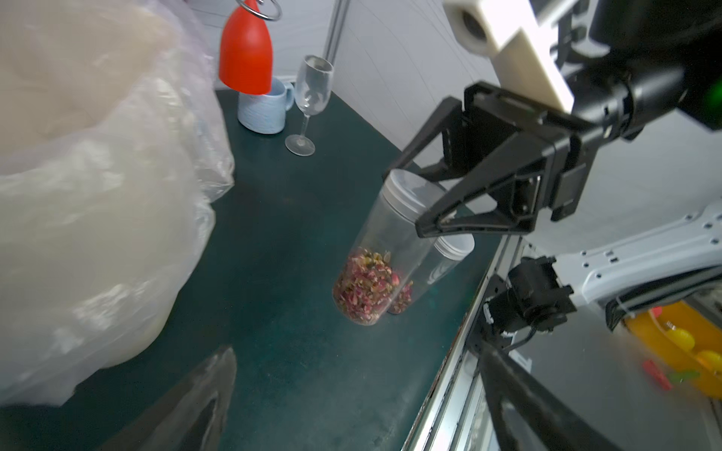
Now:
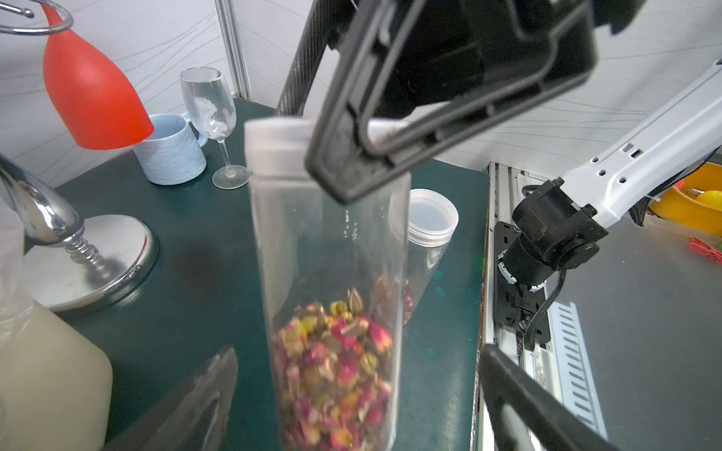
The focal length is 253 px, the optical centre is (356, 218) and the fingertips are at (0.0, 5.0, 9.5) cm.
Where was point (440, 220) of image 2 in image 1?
[461, 243]
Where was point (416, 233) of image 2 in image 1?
[441, 242]
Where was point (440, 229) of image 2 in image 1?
[458, 248]
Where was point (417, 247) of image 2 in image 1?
[435, 255]
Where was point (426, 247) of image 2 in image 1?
[442, 257]
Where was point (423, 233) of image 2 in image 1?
[446, 245]
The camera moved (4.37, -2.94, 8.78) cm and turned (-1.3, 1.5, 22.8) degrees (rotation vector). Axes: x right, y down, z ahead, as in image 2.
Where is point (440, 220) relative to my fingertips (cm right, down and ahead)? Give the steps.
Match in image 1: (461, 243)
Lens distortion: small, but non-square pixels can throw off triangulation
Estimated depth ~ 22.4 cm
Right of the camera = (x - centre x) * depth / focal length = (440 - 356) * 22.4 / 253 = 7.4 cm
Down from the camera = (y - centre y) * depth / focal length = (220 - 218) * 22.4 / 253 = 0.2 cm
Offset = (right, down, depth) - fingertips = (7.4, 0.2, 22.4) - (0.0, 5.0, 9.5) = (7.4, -4.8, 12.9) cm
Would closing now pinch that exact spot? no
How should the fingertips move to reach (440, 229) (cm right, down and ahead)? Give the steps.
Match in image 1: (458, 248)
Lens distortion: small
With the camera's turn undone = (458, 248) rotated by (1.3, -1.5, -22.8) degrees = (453, 202)
Disparity in y = 202 - 229 = -27 px
Pixels from centre = 202 - 218 = -16 px
Depth = (focal length * move down - pixels from centre * move ahead) / disparity = (253 * (-2.94) - (-16) * 8.78) / (-27) = (-743.82 - (-140.48)) / (-27) = -603.34 / (-27) = 22.3 cm
Right of the camera = (x - centre x) * depth / focal length = (440 - 356) * 22.3 / 253 = 7.4 cm
Down from the camera = (y - centre y) * depth / focal length = (229 - 218) * 22.3 / 253 = 1.0 cm
Offset = (right, down, depth) - fingertips = (7.4, 1.0, 22.3) - (0.0, 5.0, 9.5) = (7.4, -4.0, 12.8) cm
Would closing now pinch that exact spot? no
